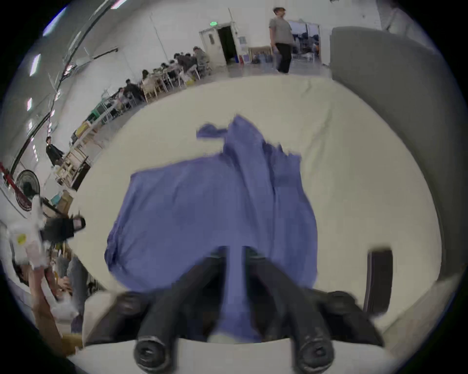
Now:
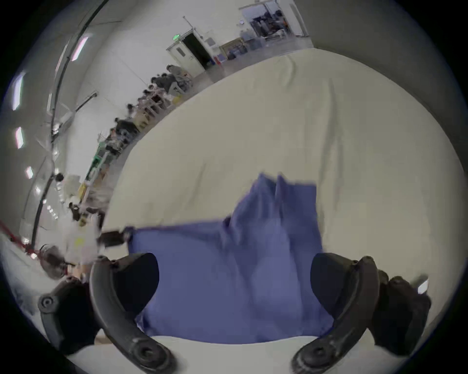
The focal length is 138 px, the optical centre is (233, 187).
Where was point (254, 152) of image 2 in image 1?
[263, 128]
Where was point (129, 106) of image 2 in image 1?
[144, 72]
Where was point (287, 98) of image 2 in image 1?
[295, 106]
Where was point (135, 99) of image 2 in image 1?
[151, 68]
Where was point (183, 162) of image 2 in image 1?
[202, 123]
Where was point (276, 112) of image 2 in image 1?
[285, 112]
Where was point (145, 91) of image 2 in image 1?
[163, 64]
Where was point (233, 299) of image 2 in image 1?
[229, 214]
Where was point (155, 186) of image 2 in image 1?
[169, 136]
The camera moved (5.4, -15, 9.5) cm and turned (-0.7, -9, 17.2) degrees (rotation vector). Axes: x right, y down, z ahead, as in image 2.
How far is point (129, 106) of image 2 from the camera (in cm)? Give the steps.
In image 1: (144, 72)
Lens distortion: too large to triangulate
Depth ≈ 346.5 cm
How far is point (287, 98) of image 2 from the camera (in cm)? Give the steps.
In image 1: (295, 106)
Lens distortion: too large to triangulate
Depth ≈ 36.2 cm
